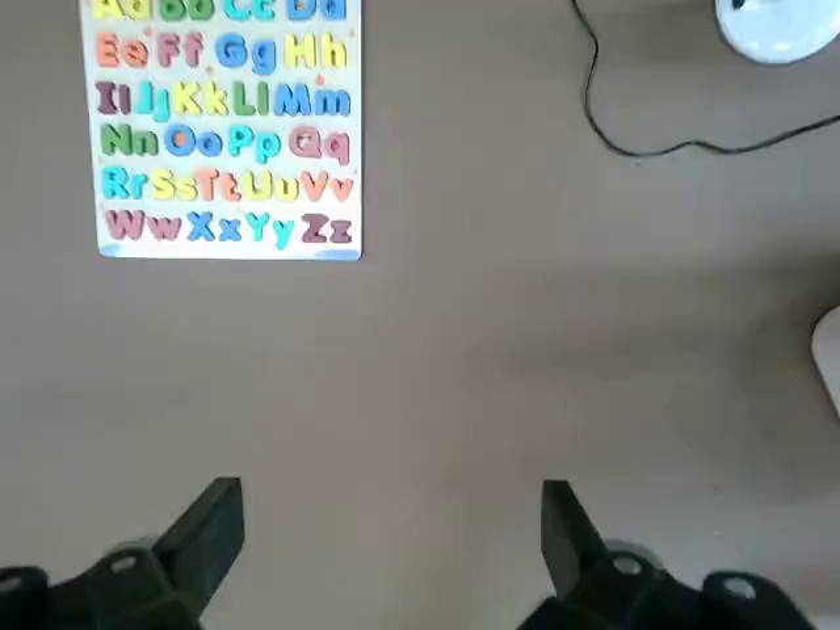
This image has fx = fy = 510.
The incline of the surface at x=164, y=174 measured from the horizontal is 0°.
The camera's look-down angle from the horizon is 81°.
